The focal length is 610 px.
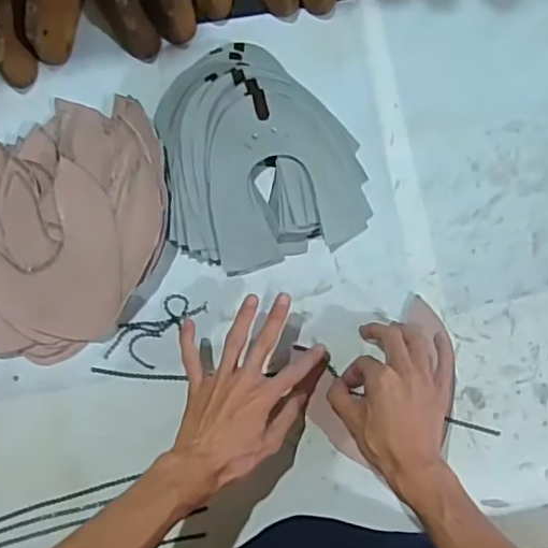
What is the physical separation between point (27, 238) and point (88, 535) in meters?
0.330

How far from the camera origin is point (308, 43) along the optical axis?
0.689m

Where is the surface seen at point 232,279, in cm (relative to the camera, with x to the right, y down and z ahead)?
(-4.1, 0.8, 64.8)

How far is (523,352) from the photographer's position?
615 mm

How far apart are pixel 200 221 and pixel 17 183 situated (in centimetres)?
19.2

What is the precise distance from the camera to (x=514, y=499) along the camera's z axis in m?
0.586

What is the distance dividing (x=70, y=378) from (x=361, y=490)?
12.69 inches

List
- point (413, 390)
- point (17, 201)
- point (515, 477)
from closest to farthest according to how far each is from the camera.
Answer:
point (413, 390)
point (515, 477)
point (17, 201)

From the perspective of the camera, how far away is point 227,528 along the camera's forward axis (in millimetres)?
608

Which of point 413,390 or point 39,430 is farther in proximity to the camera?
point 39,430

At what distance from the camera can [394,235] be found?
64.4 cm

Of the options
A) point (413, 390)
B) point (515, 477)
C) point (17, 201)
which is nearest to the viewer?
point (413, 390)

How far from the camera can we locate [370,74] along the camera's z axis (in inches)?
26.51

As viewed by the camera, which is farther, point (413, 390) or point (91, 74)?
point (91, 74)

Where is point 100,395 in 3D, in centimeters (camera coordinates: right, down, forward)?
(-17.7, 12.8, 64.4)

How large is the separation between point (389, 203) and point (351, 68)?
160 millimetres

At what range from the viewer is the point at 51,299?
0.646 m

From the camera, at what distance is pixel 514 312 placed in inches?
24.46

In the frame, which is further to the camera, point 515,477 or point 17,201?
point 17,201

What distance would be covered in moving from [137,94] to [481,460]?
1.739 ft

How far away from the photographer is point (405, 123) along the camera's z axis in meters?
0.666

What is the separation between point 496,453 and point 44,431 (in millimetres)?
466

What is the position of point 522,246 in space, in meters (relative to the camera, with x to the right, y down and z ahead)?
(0.267, -0.028, 0.628)
